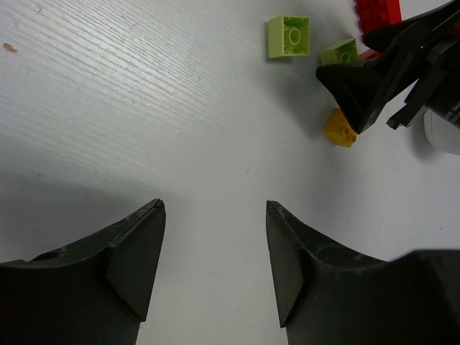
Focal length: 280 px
How far are the gripper fingertips from the square light green lego located at (288, 30)?
=> about 18 cm
How far to the side of the end effector does the small red lego located at (377, 14) lie?
=> right by 16 cm
What's the depth of the small red lego located at (377, 14) in this frame?
=> about 29 cm
Moving forward 10 cm along where it's aimed, does the hand stay short of the yellow-green lego located at (342, 52)?
=> yes
How far to the left or right of where the gripper is pointing is the yellow-green lego located at (342, 52)?
=> right by 12 cm
